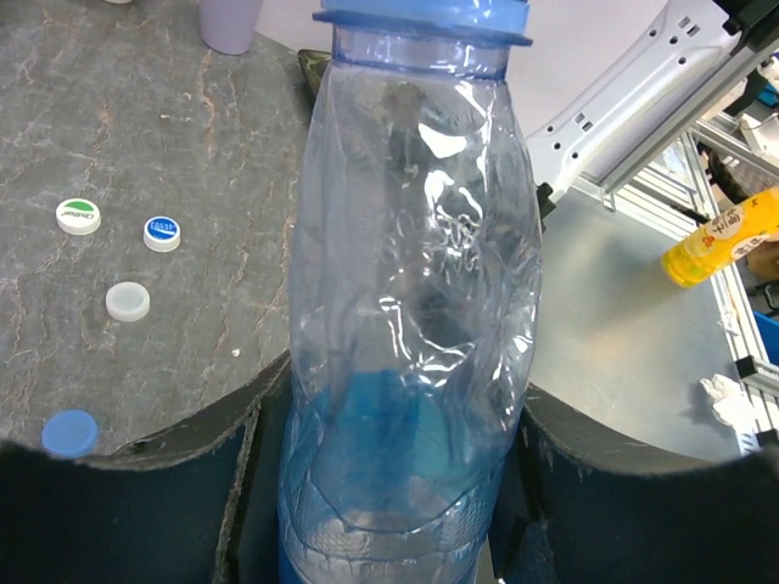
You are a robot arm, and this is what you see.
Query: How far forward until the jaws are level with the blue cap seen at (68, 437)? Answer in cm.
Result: 4.9
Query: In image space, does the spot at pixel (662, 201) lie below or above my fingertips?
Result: Above.
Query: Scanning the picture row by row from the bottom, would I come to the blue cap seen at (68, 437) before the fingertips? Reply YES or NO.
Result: YES.
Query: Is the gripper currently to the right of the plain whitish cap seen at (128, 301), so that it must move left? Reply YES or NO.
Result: YES.
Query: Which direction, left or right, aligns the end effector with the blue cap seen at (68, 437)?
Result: left
